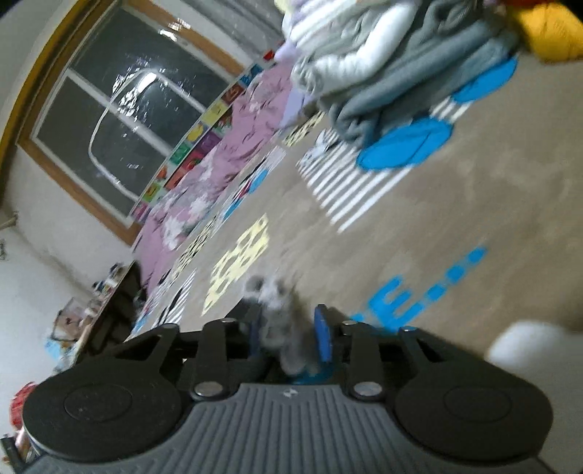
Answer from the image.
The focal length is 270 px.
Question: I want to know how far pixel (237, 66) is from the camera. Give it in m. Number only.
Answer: 1.441

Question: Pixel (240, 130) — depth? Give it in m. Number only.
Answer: 1.405

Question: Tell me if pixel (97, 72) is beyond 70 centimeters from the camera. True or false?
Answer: True

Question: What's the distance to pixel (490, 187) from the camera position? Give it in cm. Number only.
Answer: 11.0

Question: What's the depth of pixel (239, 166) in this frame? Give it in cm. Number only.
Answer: 132.2

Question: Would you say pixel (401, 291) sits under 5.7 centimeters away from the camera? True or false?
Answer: False

